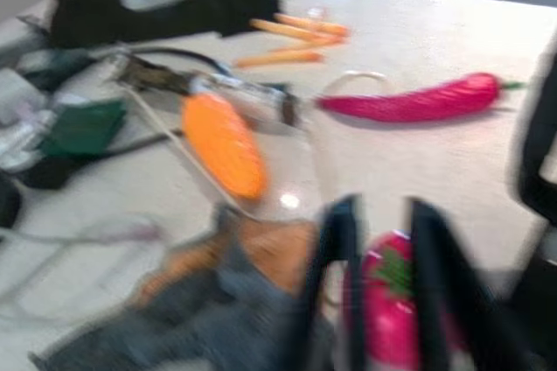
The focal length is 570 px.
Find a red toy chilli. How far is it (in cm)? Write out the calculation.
Position in the image: (463, 97)
Edge pixels: (343, 113), (521, 87)
Size in the image = √((521 - 343)² + (113 - 87)²) = 180 px
Real size ≈ 16.7 cm
Depth = focal length · real size / size in the image = 570 · 16.7 / 180 = 52.9 cm
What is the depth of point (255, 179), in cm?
43.8
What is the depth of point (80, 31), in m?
0.69
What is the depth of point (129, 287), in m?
0.41
